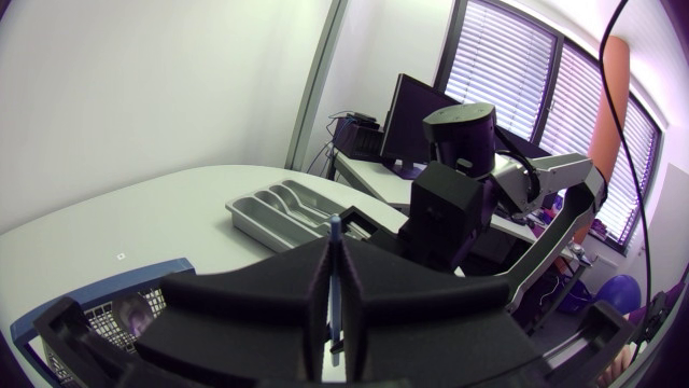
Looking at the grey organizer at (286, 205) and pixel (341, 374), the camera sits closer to pixel (341, 374).
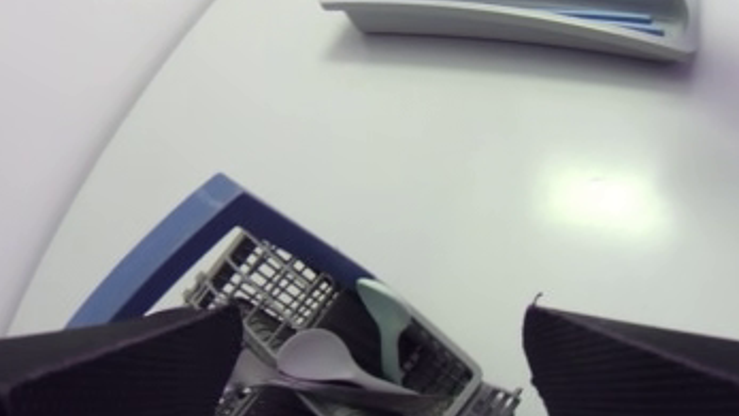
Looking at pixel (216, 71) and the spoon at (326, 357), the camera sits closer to the spoon at (326, 357).
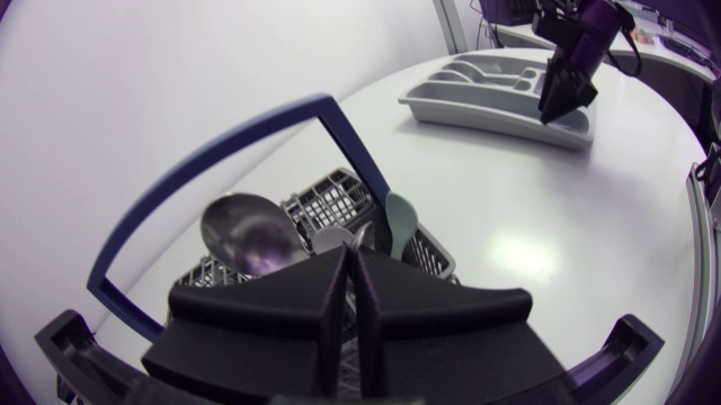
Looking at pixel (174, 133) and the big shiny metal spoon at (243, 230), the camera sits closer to the big shiny metal spoon at (243, 230).
